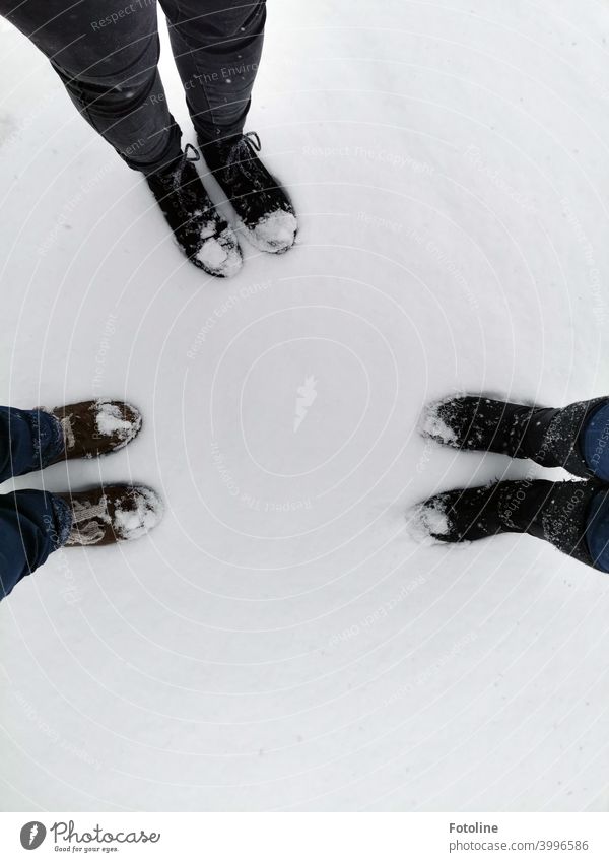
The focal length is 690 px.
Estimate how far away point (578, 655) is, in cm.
139.6
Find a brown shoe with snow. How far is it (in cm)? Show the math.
Location: (112, 514)
Opposite edges: (72, 521), (162, 506)
Apparent size = sqrt((162 - 72)^2 + (521 - 506)^2) = 91 px
Real size: about 17.1 cm
Depth = focal length * real size / apparent size = 690 * 17.1 / 91 = 129.7 cm
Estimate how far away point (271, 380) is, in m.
1.337
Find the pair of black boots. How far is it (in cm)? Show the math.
Location: (243, 196)
Opposite edges: (163, 167), (291, 245)
Apparent size = sqrt((291 - 163)^2 + (245 - 167)^2) = 150 px
Real size: about 28.1 cm
Depth = focal length * real size / apparent size = 690 * 28.1 / 150 = 129.3 cm
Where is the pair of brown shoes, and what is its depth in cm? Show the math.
Location: (107, 500)
Opposite edges: (90, 401), (117, 541)
Apparent size = sqrt((117 - 90)^2 + (541 - 401)^2) = 143 px
Real size: about 26.6 cm
Depth = focal length * real size / apparent size = 690 * 26.6 / 143 = 128.3 cm
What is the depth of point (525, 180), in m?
1.378
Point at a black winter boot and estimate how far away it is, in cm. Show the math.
Location: (514, 513)
Opposite edges: (414, 513), (587, 515)
Apparent size = sqrt((587 - 414)^2 + (515 - 513)^2) = 173 px
Real size: about 31.9 cm
Depth = focal length * real size / apparent size = 690 * 31.9 / 173 = 127.2 cm
